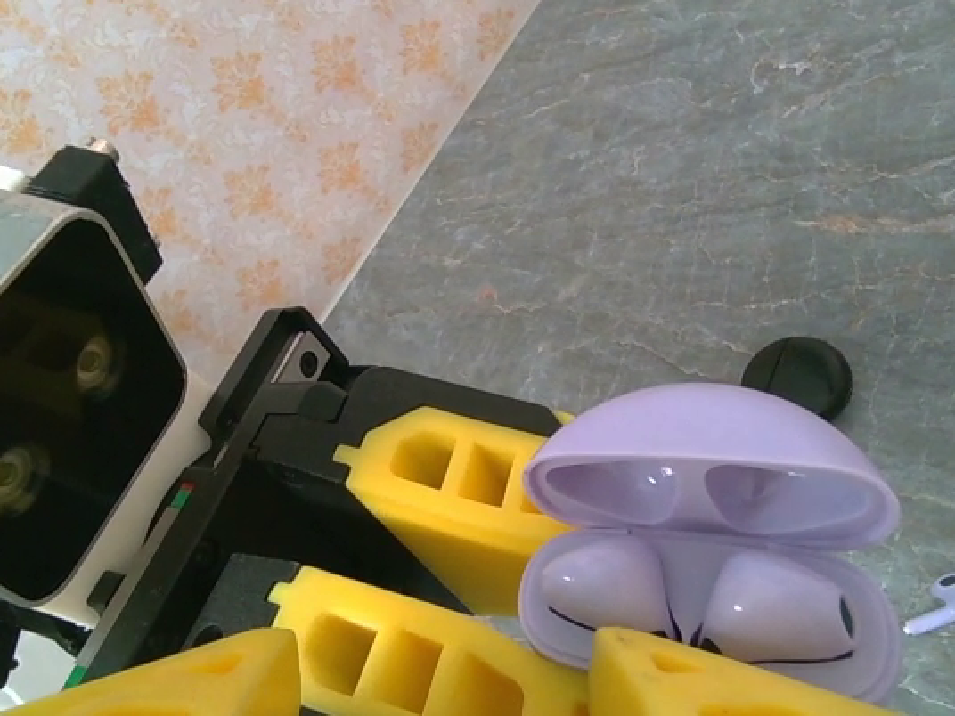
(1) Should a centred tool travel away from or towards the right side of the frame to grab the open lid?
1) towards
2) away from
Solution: 1
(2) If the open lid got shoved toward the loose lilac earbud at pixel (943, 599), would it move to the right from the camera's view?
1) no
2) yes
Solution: 2
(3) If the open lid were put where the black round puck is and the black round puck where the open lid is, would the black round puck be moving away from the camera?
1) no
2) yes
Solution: 1
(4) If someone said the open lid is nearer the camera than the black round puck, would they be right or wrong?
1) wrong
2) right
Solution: 2
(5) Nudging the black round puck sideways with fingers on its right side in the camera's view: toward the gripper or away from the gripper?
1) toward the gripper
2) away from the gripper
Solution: 1
